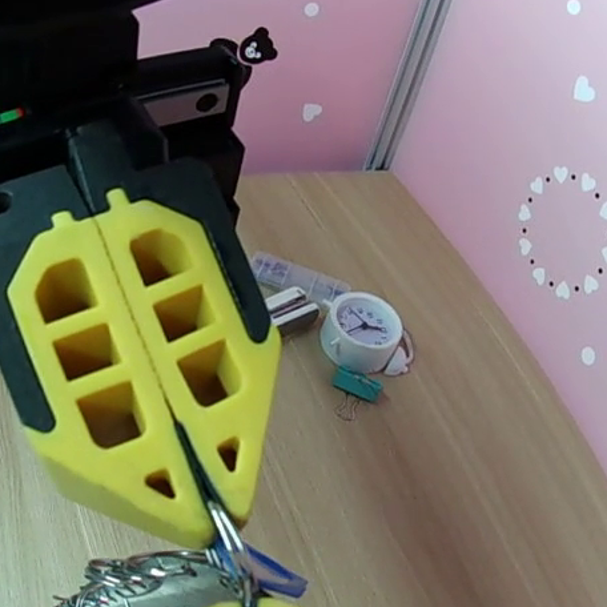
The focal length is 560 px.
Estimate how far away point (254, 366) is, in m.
0.106
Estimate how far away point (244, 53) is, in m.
0.739
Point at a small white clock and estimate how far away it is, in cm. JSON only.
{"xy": [361, 332], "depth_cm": 61.6}
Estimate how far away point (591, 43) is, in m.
0.509
